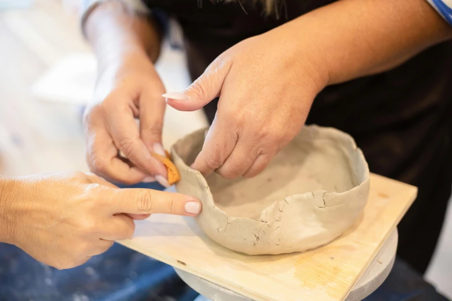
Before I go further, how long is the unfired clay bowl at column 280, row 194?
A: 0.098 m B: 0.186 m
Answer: B
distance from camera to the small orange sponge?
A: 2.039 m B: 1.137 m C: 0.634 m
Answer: C
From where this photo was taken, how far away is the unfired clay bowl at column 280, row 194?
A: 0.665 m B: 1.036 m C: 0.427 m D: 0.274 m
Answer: A
